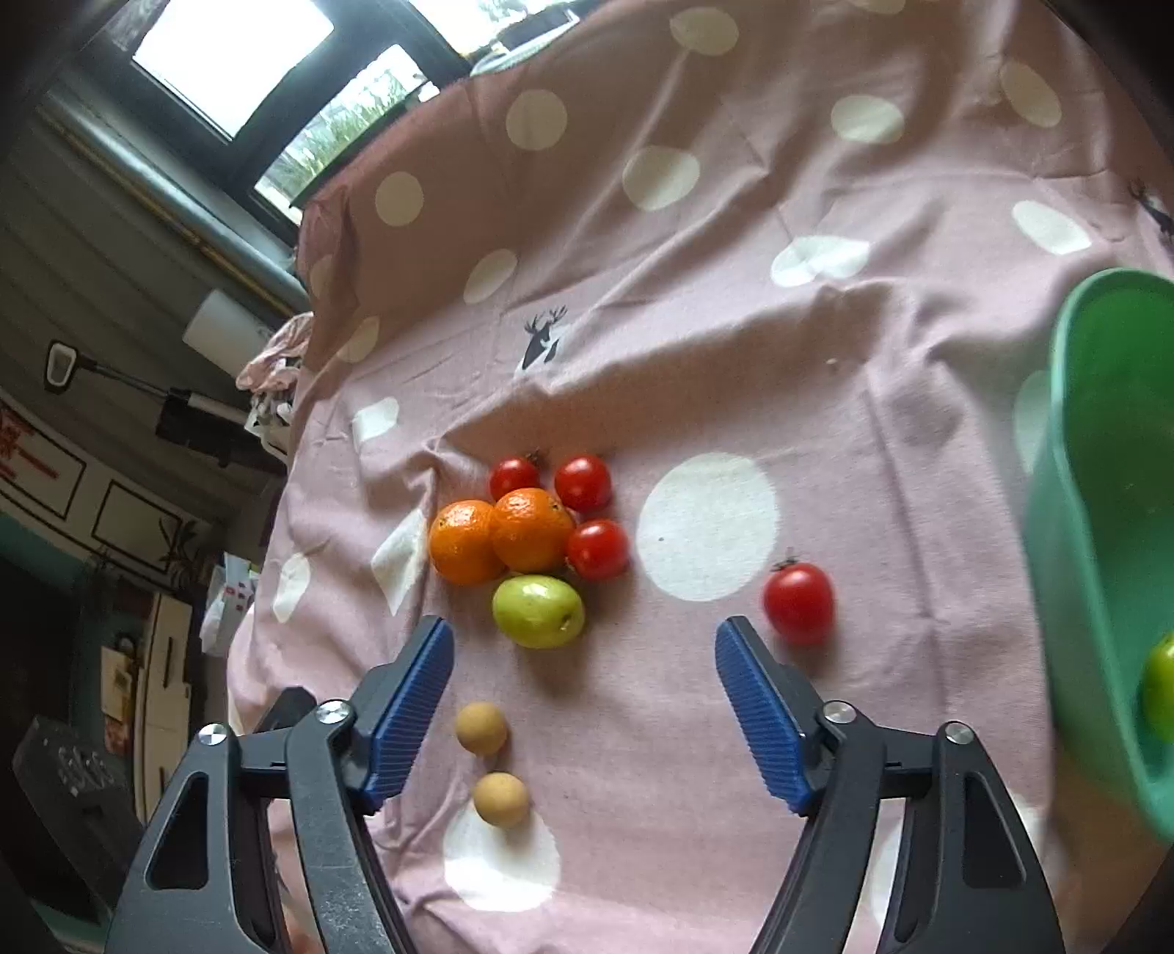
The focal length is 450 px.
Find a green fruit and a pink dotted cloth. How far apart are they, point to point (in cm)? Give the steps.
Green fruit: pixel (538, 609), depth ≈ 18.7 cm
Pink dotted cloth: pixel (844, 410), depth ≈ 17.3 cm
Difference across the image ≈ 15.9 cm
Depth difference = 18.7 − 17.3 = 1.4 cm
Straight-line distance = √(difference across the image² + depth difference²) = √(15.9² + 1.4²) = 16.0 cm
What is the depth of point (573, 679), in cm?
19.6
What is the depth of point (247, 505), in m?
1.619
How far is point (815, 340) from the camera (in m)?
0.179
